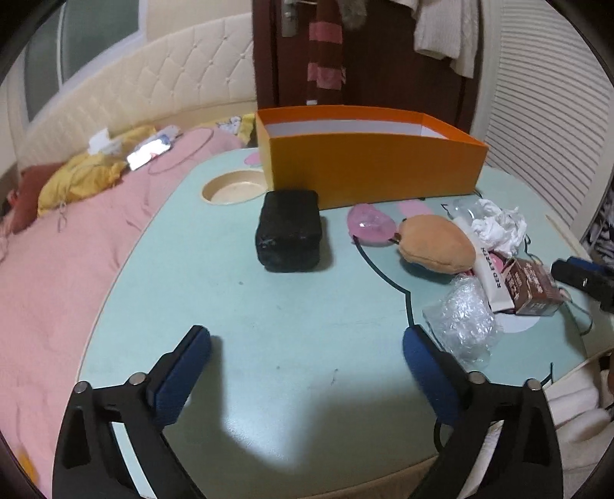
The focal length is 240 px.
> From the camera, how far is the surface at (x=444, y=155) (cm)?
roughly 17.8 centimeters
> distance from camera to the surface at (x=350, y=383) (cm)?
roughly 9.9 centimeters
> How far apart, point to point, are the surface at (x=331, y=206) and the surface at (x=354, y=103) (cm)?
roughly 68.3 centimeters
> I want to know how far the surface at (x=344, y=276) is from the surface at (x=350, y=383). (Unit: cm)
roughly 6.7 centimeters
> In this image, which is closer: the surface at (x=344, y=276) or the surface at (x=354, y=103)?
the surface at (x=344, y=276)
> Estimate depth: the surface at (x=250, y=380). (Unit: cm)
roughly 10.0 centimeters
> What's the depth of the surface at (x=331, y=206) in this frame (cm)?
roughly 19.4 centimeters
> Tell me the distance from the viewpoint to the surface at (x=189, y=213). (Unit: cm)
roughly 19.9 centimeters
